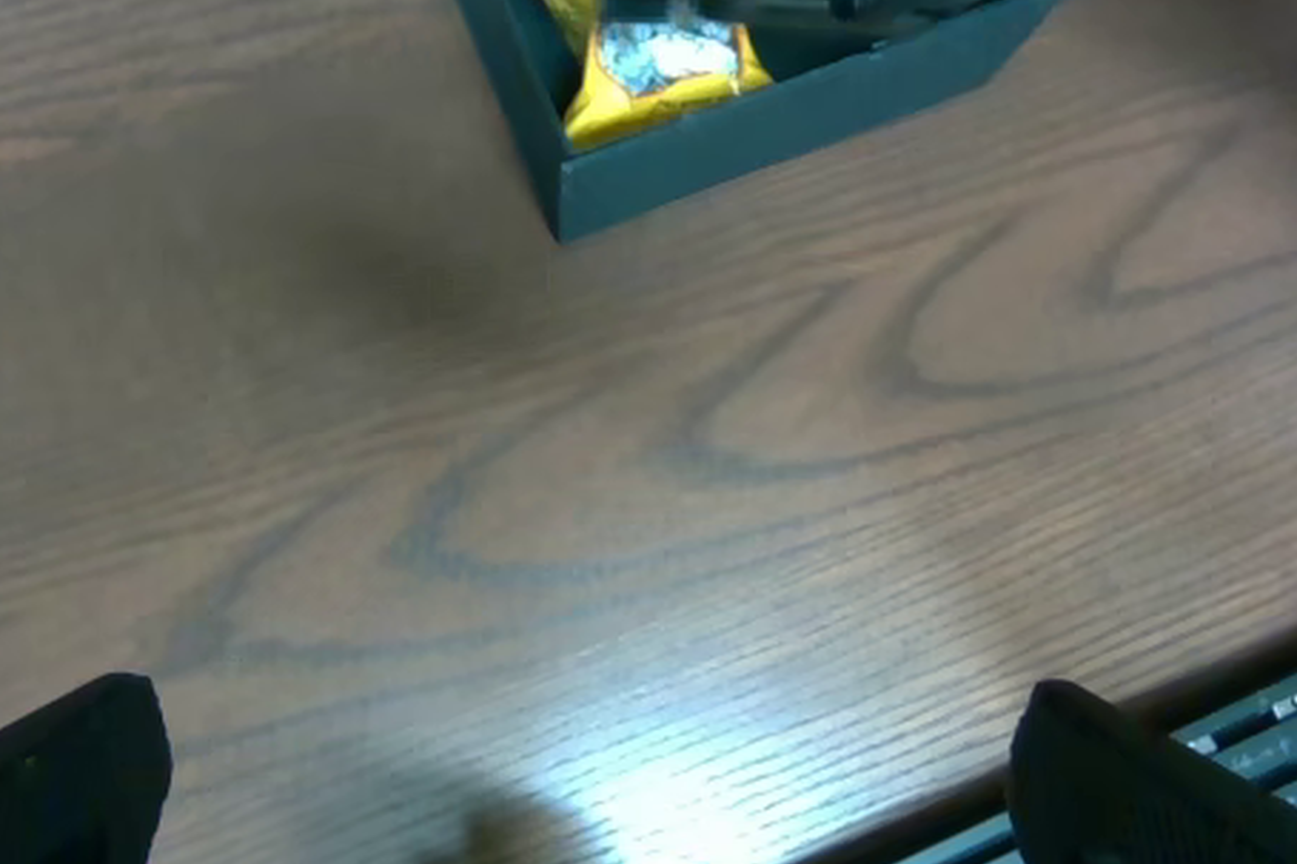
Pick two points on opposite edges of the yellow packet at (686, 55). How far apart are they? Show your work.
Physical size ≈ 7.0 cm
Edge pixels: (580, 91), (747, 35)
Apparent size = √((747 − 580)² + (91 − 35)²) = 176 px
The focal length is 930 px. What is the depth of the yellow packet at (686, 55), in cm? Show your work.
Distance from the camera = focal length × physical size ÷ apparent size = 930 × 7.0 ÷ 176 = 37.0 cm
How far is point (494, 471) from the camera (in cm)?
37.0
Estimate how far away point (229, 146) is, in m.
0.393
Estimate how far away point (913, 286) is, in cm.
38.9
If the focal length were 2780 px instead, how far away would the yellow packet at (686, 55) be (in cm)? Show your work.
Distance from the camera = focal length × physical size ÷ apparent size = 2780 × 7.0 ÷ 176 = 110.6 cm
